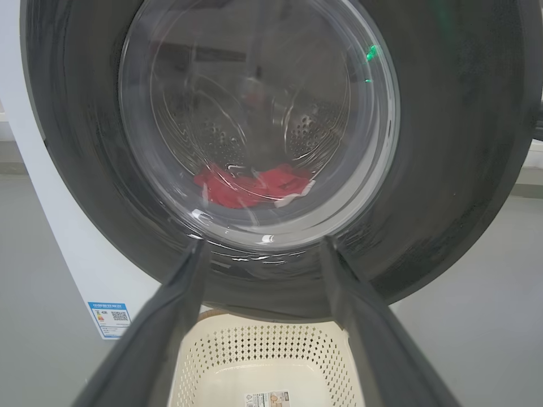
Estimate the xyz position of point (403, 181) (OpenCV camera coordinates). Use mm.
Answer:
(157, -27, 323)

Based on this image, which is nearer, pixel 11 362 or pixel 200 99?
pixel 200 99

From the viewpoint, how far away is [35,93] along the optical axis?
0.251 meters

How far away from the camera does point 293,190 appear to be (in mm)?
411

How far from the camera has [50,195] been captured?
0.345 m

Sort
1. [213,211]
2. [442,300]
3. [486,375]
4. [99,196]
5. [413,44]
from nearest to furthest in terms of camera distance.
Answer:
[413,44], [99,196], [213,211], [486,375], [442,300]

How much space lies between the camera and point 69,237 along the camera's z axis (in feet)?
1.267

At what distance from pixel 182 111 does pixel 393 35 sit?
252mm

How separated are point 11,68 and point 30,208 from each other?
0.851m

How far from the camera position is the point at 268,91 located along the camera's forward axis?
1.103 ft

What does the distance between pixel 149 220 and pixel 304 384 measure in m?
0.399

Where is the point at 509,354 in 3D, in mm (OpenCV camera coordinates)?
(491, 314, 544)

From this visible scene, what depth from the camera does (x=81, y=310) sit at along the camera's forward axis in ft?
1.966

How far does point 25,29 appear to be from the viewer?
0.224 meters

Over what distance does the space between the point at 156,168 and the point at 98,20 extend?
0.558 ft

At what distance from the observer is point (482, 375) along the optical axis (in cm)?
51.2

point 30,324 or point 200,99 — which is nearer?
point 200,99
